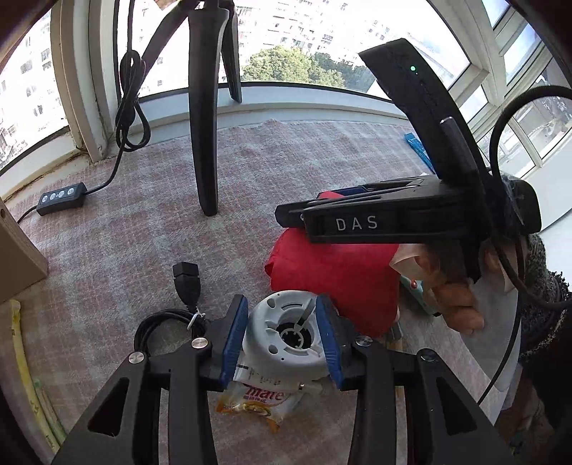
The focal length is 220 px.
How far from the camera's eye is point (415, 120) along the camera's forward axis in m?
0.073

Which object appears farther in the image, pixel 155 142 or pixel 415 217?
pixel 155 142

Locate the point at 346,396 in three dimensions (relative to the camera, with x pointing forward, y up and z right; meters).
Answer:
(0.146, -0.129, 0.054)

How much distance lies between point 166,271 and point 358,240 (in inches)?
5.29

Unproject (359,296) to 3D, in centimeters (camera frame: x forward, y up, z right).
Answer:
(13.3, -3.5, 4.9)

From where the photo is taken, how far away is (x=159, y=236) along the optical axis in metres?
0.157

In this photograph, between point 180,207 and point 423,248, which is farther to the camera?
point 180,207

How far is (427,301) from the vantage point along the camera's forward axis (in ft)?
0.414

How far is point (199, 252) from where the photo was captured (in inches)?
6.42

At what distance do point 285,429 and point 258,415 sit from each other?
0.025 metres

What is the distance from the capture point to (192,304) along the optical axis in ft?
0.445

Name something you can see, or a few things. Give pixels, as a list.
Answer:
- windows [321, 43]

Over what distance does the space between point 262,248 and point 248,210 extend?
37 mm

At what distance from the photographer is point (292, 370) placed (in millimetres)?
100

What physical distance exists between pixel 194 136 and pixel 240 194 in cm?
7.6

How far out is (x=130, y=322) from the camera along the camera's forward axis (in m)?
0.124

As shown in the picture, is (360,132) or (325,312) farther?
(360,132)

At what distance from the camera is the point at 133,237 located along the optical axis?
149mm
